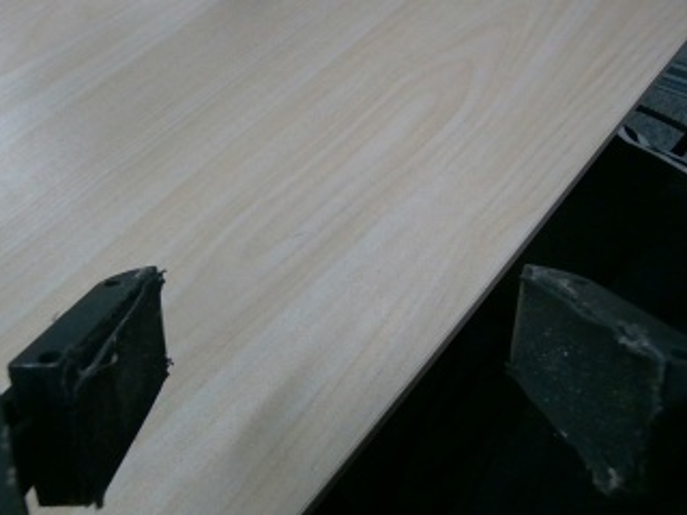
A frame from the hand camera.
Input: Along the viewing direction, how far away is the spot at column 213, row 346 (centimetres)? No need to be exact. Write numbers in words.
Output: fourteen centimetres
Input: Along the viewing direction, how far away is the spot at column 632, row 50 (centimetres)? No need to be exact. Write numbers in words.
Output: twenty centimetres
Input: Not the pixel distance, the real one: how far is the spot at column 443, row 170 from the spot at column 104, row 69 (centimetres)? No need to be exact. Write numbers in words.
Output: seventeen centimetres
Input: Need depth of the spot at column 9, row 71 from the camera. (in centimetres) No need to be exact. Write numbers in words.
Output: twenty-two centimetres
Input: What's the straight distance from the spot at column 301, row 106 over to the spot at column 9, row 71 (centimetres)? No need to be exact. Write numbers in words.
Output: fifteen centimetres
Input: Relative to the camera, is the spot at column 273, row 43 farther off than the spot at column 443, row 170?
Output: yes
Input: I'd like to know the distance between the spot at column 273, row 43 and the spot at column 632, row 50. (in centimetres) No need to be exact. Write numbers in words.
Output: fifteen centimetres
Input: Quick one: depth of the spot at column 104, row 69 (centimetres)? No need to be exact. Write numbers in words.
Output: twenty-one centimetres
